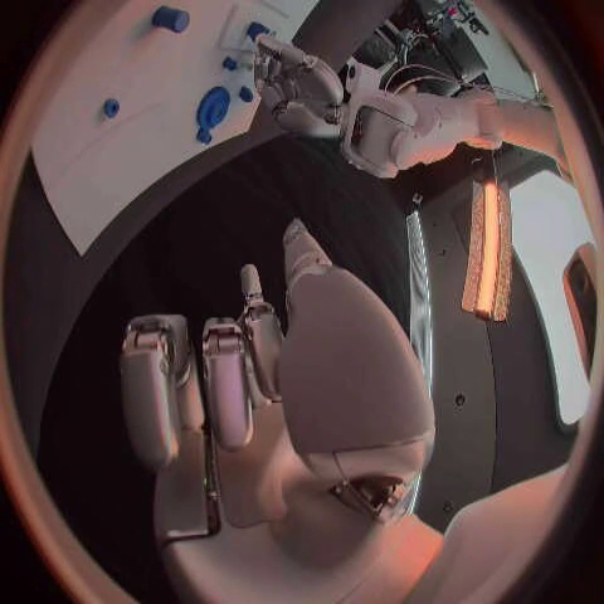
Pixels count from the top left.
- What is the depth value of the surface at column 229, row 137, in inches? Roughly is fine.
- 11 in
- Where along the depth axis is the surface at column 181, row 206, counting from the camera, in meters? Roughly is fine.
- 0.30 m
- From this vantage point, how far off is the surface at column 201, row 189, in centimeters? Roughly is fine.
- 33 cm
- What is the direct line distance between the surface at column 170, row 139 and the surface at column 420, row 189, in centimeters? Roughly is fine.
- 292 cm
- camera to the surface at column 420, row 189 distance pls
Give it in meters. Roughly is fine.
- 1.92 m
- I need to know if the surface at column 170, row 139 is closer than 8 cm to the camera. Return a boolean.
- false
